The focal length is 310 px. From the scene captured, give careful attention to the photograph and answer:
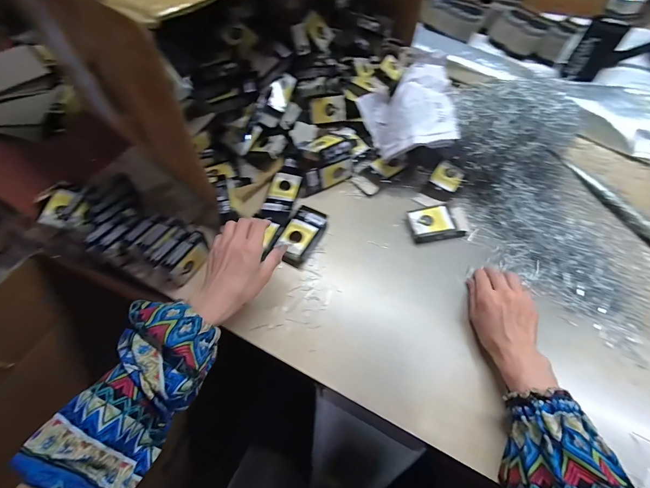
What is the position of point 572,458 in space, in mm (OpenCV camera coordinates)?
(228, 197, 292)

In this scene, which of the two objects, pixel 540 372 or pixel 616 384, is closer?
pixel 540 372

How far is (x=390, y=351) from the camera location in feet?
1.450

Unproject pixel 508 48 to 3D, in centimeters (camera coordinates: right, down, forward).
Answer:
(48.1, -51.1, 82.2)

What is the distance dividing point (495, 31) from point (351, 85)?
0.516 meters

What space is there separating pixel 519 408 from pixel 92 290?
781 millimetres

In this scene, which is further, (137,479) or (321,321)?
(321,321)

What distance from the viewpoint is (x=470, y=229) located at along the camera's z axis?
20.89 inches

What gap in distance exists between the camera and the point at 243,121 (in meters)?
0.524

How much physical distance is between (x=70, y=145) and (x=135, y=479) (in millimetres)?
830

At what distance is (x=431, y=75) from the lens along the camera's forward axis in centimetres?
57.4

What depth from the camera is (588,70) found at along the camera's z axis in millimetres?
720

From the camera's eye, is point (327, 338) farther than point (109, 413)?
Yes

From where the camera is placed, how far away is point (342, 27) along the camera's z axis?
723 millimetres

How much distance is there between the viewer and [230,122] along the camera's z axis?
0.530 metres

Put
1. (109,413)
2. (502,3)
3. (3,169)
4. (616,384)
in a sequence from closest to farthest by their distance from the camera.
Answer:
1. (109,413)
2. (616,384)
3. (3,169)
4. (502,3)

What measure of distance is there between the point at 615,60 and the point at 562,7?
163.7 cm

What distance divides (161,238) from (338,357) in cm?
31.8

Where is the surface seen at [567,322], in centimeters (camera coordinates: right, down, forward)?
(34.9, 11.3, 45.5)

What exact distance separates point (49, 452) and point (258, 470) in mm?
333

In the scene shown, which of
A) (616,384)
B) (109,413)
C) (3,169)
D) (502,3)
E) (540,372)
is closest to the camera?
(109,413)

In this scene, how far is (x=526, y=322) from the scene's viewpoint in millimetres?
400

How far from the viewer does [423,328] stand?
455mm
